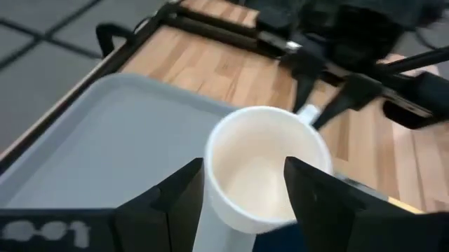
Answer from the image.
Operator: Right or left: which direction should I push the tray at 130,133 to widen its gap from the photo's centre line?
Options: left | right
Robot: left
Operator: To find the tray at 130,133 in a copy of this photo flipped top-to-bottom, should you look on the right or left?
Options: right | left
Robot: left
